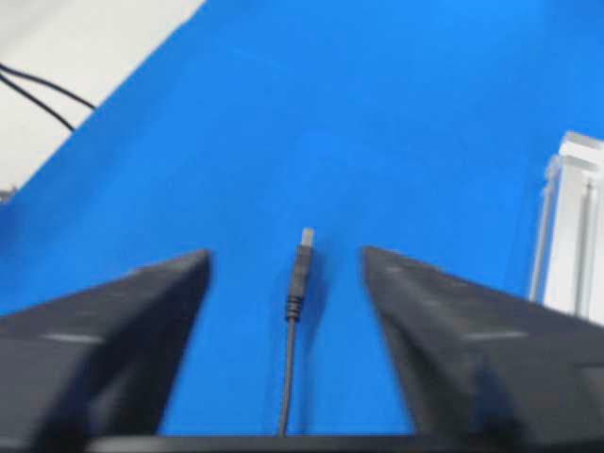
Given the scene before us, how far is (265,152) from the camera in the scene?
326 mm

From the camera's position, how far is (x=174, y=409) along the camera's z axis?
0.779ft

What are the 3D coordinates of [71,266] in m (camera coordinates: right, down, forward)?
(-0.101, 0.014, 0.273)

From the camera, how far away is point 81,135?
0.327 metres

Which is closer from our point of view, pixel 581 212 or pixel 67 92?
pixel 581 212

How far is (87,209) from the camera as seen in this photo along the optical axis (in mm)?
294

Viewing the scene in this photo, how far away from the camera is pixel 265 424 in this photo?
9.31 inches

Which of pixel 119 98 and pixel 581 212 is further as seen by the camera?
pixel 119 98

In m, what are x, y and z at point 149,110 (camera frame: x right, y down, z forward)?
(-0.083, -0.069, 0.342)

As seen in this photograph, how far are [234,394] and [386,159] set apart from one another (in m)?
0.151

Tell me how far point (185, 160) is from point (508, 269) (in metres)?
0.169

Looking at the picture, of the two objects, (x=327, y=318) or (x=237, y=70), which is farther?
(x=237, y=70)

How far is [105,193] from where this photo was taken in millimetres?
301

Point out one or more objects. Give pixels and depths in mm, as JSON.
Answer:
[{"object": "plug", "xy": [300, 265], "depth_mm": 266}]

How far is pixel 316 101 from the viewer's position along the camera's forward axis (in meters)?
0.353

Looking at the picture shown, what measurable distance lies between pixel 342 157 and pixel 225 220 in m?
0.074

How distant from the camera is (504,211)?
1.006 feet

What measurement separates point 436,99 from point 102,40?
0.233 meters
